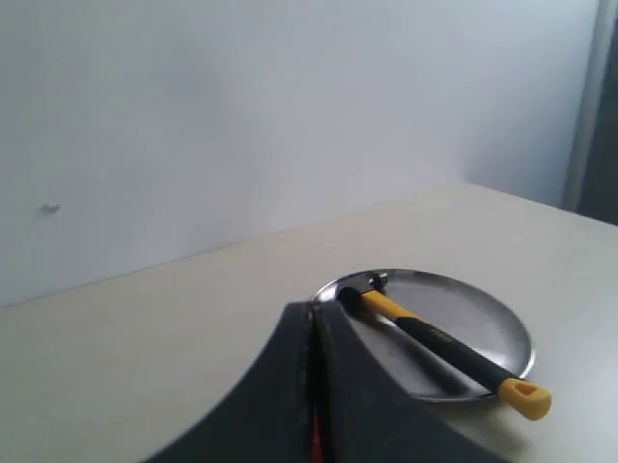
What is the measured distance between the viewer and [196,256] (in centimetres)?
73.2

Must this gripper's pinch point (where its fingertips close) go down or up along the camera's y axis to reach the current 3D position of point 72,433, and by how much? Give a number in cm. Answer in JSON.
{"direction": "down", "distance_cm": 16.4}

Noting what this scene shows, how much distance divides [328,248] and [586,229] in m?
0.473

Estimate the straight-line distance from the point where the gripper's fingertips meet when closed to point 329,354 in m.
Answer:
0.031

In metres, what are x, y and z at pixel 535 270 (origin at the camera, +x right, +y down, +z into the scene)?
(0.338, 0.090, 0.711)

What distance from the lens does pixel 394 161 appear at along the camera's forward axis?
93.3 centimetres

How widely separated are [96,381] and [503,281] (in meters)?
0.533

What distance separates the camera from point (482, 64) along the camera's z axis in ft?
3.211

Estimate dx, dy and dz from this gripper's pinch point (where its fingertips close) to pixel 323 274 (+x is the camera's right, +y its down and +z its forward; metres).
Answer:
(0.021, 0.061, 0.567)

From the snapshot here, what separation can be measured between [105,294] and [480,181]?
2.812 ft

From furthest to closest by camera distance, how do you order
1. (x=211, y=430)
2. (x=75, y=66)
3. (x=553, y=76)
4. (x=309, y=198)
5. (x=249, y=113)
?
(x=553, y=76)
(x=309, y=198)
(x=249, y=113)
(x=75, y=66)
(x=211, y=430)

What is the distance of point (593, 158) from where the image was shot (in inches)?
53.45

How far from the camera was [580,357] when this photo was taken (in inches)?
20.76

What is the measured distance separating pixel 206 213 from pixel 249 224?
3.26 inches

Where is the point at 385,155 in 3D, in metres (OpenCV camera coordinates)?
(0.151, -0.105, 0.914)

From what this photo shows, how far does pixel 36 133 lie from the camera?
0.562 metres

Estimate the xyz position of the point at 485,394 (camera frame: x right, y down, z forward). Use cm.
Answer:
(17.3, 17.9, 46.6)

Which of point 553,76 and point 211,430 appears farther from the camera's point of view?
point 553,76

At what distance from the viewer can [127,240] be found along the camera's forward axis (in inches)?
26.65

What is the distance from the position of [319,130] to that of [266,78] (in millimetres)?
135

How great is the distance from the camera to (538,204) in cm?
96.6

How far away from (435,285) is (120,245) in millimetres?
443

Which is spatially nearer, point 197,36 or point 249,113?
point 197,36

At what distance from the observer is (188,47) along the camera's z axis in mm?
631

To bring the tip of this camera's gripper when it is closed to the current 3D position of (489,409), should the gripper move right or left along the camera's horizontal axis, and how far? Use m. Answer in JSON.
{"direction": "right", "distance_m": 0.170}

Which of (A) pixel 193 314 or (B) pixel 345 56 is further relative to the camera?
(B) pixel 345 56

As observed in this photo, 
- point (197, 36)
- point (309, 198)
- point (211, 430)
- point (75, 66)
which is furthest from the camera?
point (309, 198)
